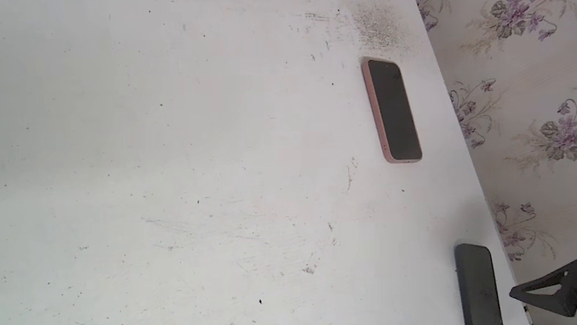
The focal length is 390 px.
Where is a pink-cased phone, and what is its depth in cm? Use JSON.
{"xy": [391, 111], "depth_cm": 56.1}
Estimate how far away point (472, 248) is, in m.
0.575
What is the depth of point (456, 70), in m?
0.737
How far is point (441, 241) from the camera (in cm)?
56.2
